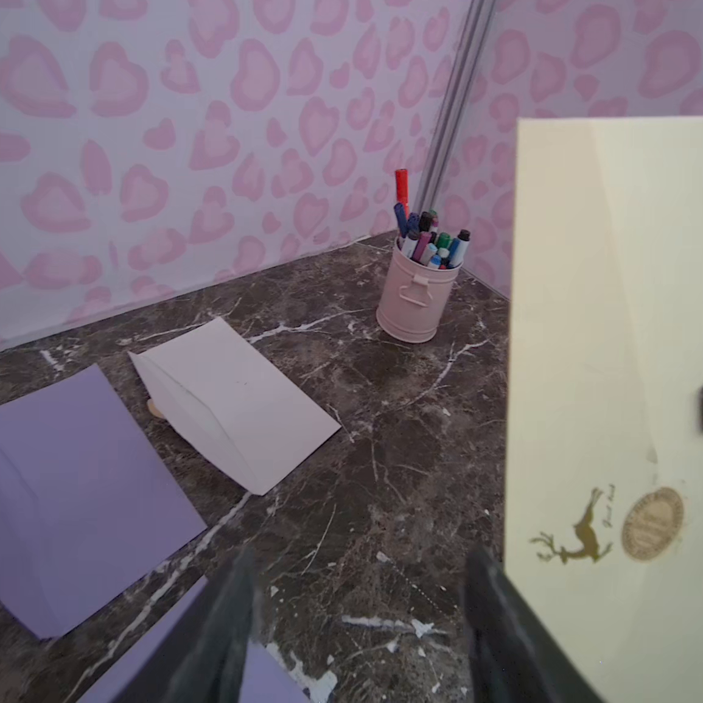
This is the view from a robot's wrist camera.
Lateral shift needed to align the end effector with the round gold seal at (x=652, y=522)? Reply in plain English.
In the left-right direction, the round gold seal at (x=652, y=522) is displaced from the claw by 9.3 cm to the right.
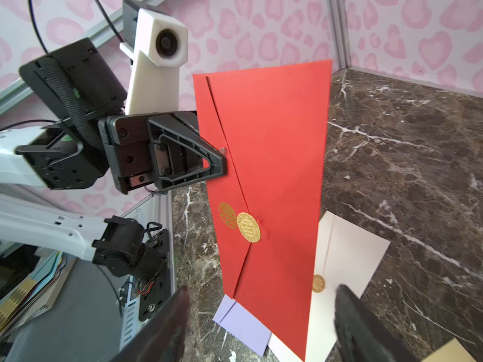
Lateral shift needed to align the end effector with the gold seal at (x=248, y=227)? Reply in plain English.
In the left-right direction, the gold seal at (x=248, y=227) is displaced from the claw by 1.1 cm to the left.
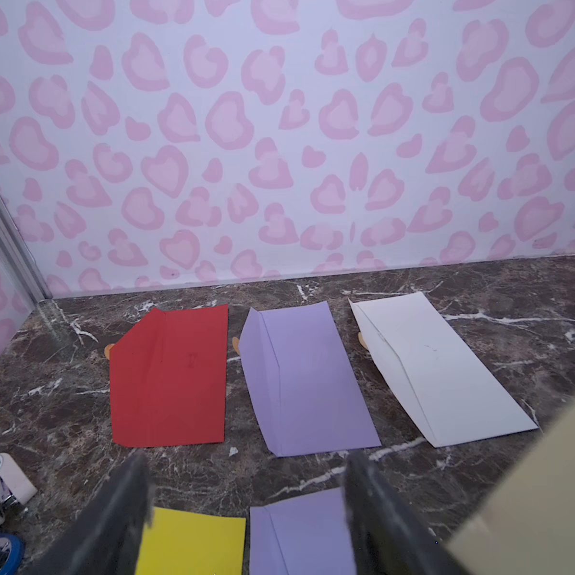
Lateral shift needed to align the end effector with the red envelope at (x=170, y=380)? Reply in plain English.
In the left-right direction, the red envelope at (x=170, y=380) is displaced from the claw by 9.9 cm to the left.
